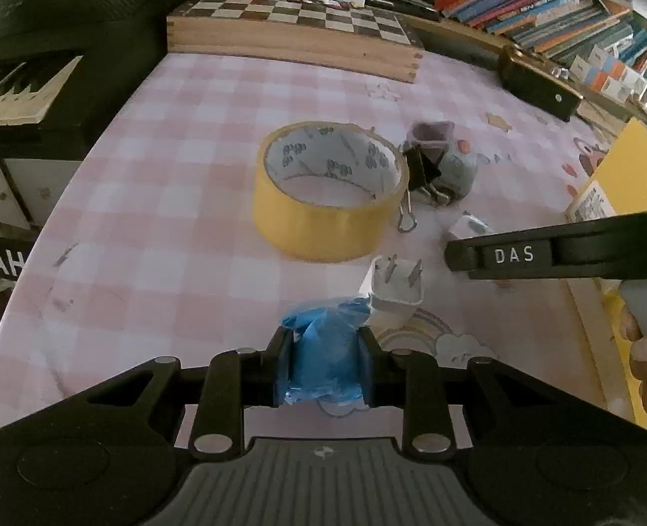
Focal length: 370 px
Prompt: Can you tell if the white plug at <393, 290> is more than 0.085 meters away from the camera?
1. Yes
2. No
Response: 1

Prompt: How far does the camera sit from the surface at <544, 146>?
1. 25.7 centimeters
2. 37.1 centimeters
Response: 2

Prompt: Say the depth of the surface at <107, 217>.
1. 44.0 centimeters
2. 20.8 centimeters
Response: 2

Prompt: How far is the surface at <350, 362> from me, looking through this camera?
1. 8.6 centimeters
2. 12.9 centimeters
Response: 2

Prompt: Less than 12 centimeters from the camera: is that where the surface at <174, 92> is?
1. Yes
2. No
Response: 2

